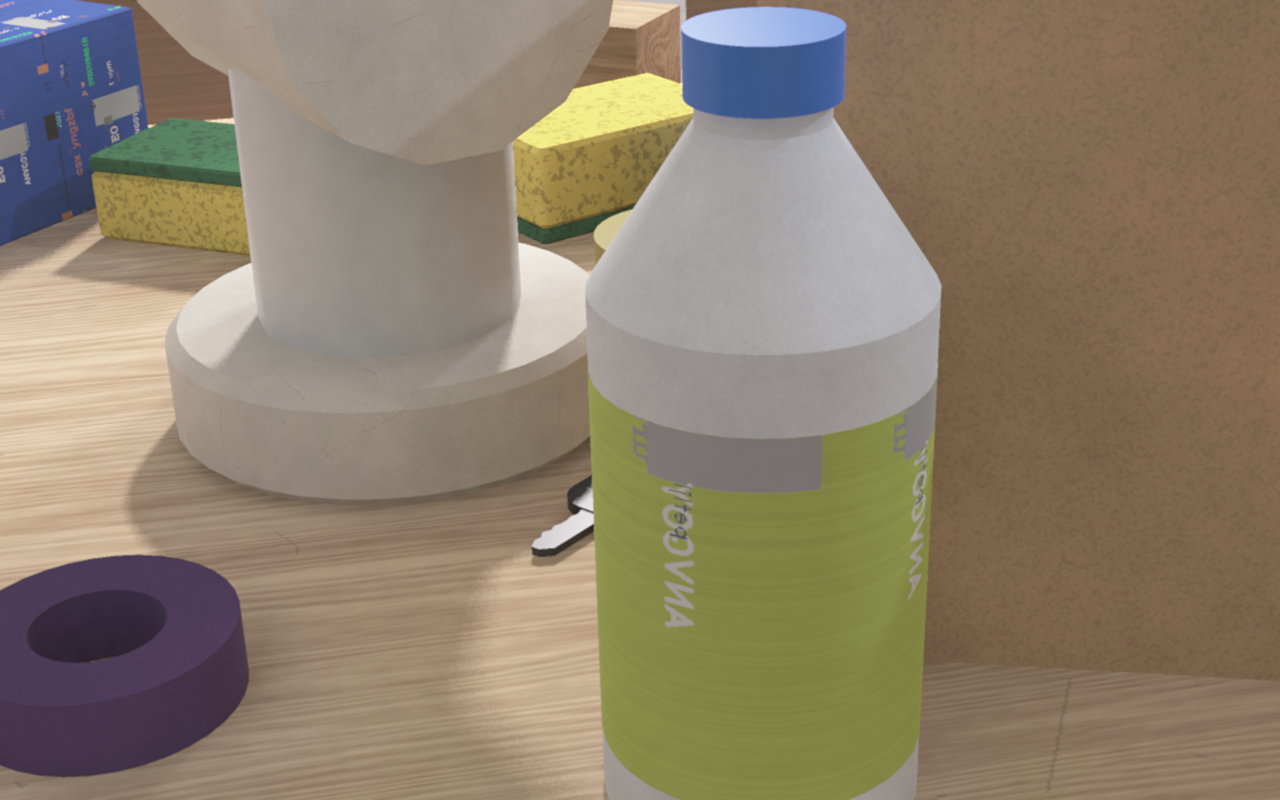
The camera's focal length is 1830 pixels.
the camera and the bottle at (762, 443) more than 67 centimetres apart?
No
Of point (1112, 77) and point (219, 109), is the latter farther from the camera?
Yes
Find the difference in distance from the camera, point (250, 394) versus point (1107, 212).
That's about 12.4 centimetres.
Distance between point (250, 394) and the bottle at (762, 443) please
approx 22.4 centimetres
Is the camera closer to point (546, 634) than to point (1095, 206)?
No
